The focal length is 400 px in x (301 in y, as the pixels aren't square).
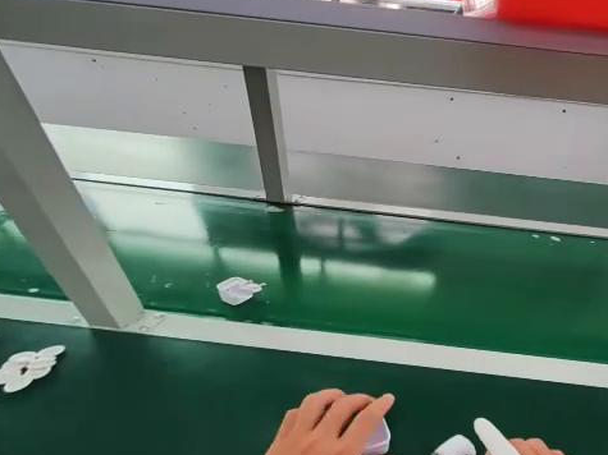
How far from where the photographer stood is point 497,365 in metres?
0.399

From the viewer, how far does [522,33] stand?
234 mm

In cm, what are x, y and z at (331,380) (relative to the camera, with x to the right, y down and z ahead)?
(3.1, 21.9, 45.2)

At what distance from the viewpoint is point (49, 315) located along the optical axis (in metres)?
0.641

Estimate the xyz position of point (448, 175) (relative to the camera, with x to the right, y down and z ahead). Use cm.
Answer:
(67.4, -33.4, 183.2)

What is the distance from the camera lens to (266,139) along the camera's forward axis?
2.734 feet

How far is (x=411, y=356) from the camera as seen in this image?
1.504 ft

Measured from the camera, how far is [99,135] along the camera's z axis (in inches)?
62.49

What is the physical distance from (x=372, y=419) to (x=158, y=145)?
61.85 inches

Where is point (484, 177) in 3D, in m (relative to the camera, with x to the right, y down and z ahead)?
(0.859, -0.325, 1.815)

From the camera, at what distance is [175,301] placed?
64.0 centimetres

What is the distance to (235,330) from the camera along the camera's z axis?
559 mm

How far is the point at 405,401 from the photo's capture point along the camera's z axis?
40.5 centimetres
